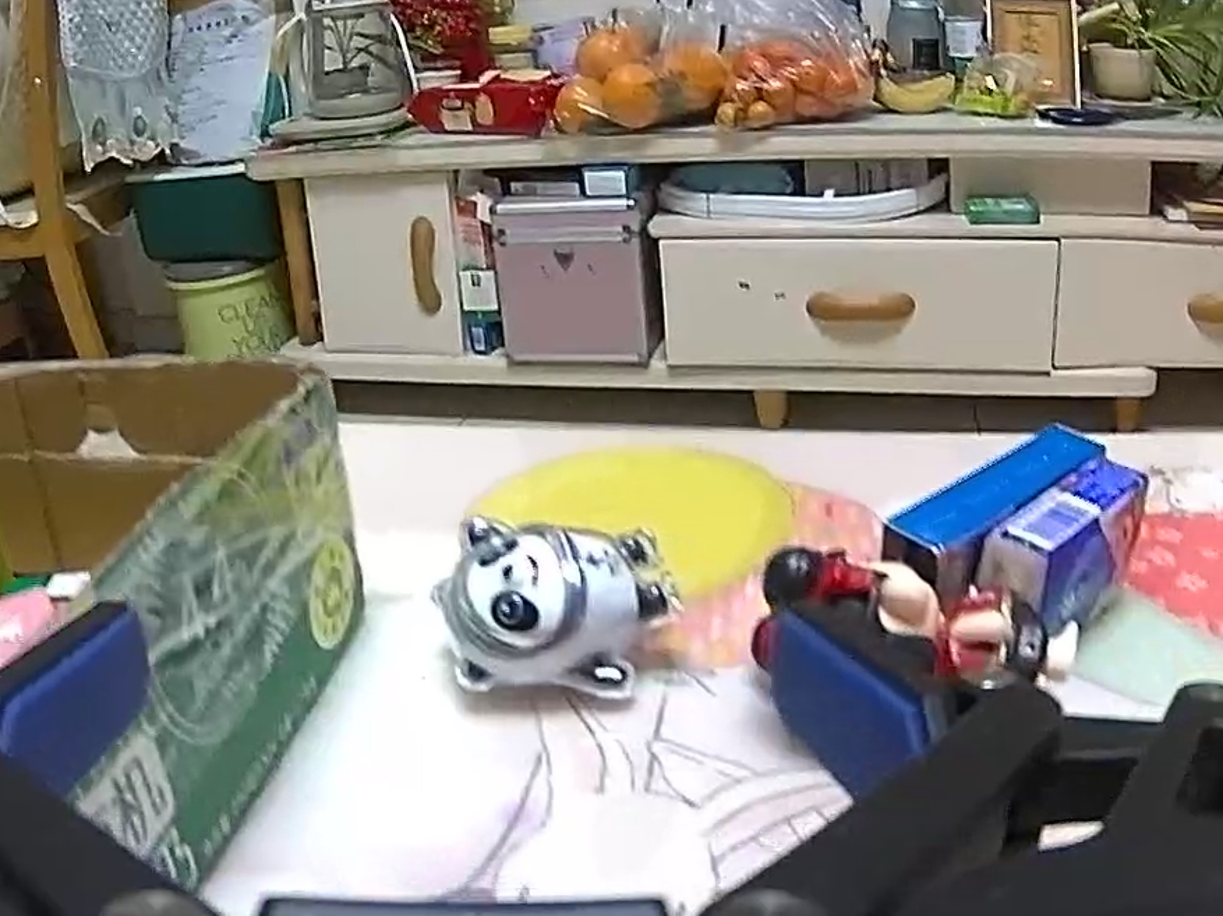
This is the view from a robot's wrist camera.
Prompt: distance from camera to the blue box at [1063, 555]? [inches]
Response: 11.1

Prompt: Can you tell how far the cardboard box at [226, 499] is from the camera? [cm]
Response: 27.8

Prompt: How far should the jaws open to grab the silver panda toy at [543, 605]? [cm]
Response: 5.1

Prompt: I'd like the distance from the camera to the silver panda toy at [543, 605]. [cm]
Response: 31.9

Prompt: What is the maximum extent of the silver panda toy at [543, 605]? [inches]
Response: 3.0

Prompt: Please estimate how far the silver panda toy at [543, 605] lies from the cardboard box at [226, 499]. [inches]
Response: 4.2

